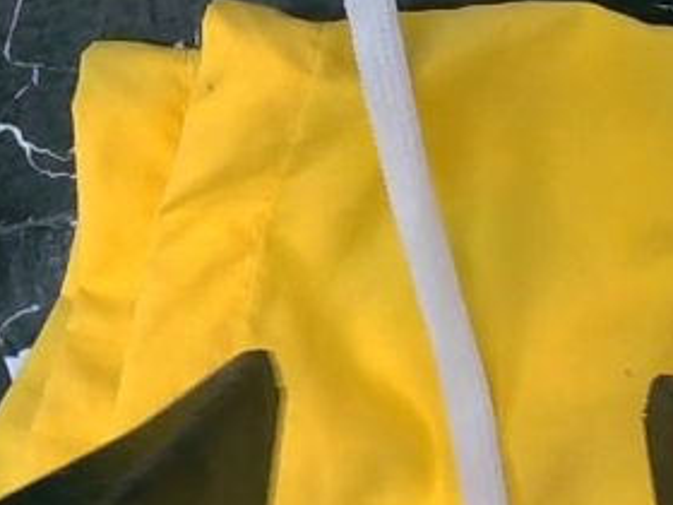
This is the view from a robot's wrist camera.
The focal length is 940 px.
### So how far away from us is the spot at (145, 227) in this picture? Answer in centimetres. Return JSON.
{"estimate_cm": 22.0}

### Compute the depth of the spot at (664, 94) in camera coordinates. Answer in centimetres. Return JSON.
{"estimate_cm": 18.6}

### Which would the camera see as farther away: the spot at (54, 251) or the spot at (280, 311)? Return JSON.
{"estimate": "spot at (54, 251)"}

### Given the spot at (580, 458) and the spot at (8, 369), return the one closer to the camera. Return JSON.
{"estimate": "spot at (580, 458)"}

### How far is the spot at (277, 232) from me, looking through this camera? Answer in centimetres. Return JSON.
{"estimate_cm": 20.2}

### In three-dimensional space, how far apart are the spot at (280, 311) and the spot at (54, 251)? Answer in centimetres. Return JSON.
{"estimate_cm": 7.1}

